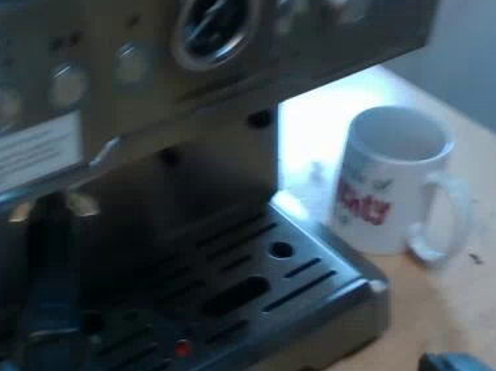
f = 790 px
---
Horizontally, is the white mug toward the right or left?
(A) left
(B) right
(B)
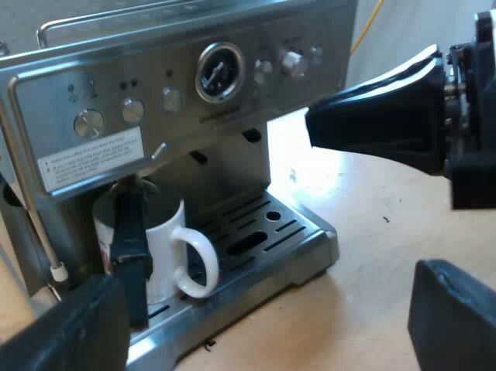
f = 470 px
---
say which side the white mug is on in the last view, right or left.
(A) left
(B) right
(A)
